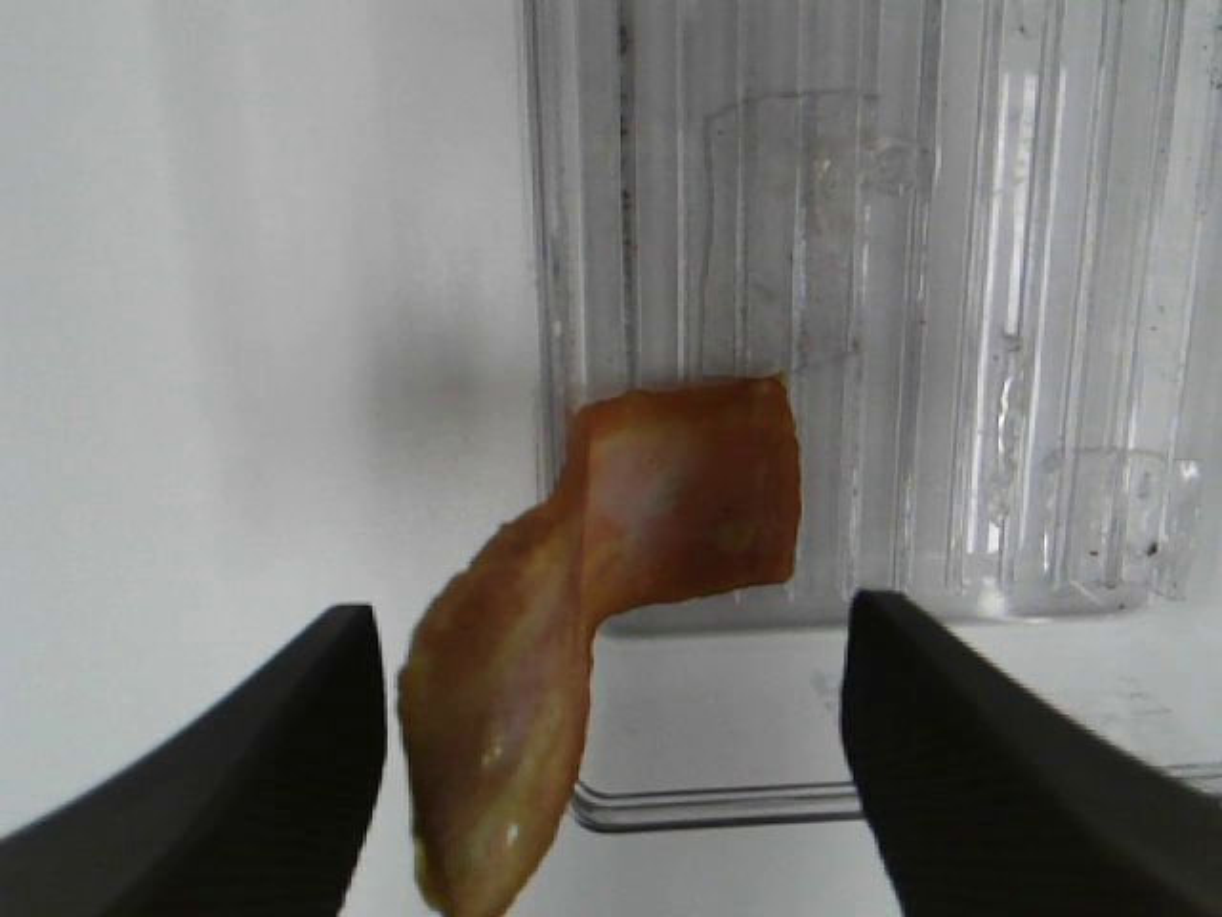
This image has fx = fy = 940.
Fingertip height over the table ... 6.8 cm.
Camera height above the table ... 17.8 cm.
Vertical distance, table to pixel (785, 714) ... 2.5 cm.
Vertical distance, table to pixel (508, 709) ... 7.9 cm.
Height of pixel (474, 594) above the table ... 8.2 cm.
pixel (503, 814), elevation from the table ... 8.1 cm.
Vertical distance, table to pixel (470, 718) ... 8.5 cm.
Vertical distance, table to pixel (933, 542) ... 0.0 cm.
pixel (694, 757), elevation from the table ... 3.6 cm.
